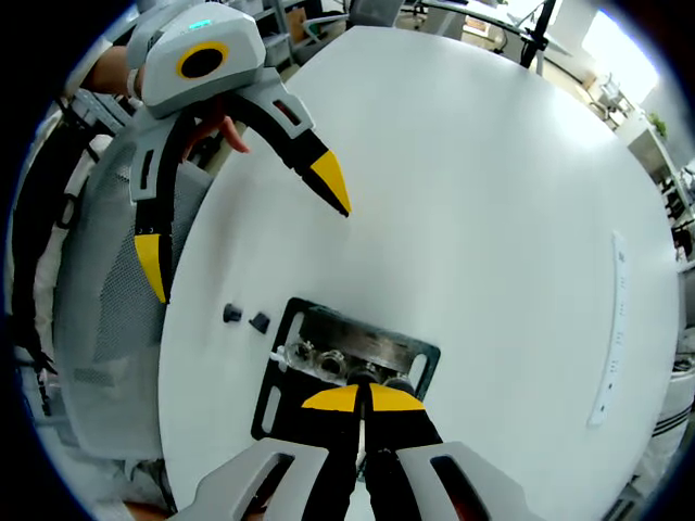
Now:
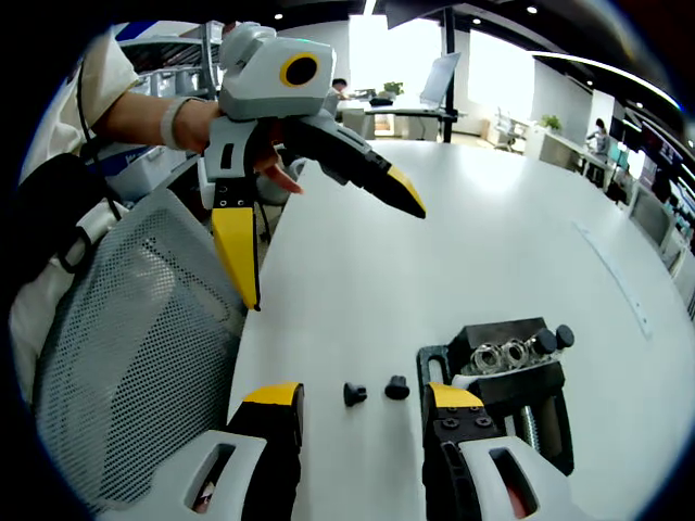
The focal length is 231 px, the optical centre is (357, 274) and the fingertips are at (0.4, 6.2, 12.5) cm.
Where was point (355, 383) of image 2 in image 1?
[235, 306]
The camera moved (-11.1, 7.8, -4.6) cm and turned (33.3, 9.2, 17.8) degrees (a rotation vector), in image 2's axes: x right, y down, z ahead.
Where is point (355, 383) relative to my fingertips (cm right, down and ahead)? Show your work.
In image 1: (235, 306)
Lens distortion: too large to triangulate
Estimated depth ≈ 16.9 cm
Right of the camera ≈ -0.2 cm
Down from the camera ≈ 8.6 cm
Offset = (right, down, depth) - fingertips = (-0.2, 8.6, 16.9) - (0.4, 6.2, 12.5) = (-0.6, 2.4, 4.4) cm
Would the fingertips close on that exact spot? no
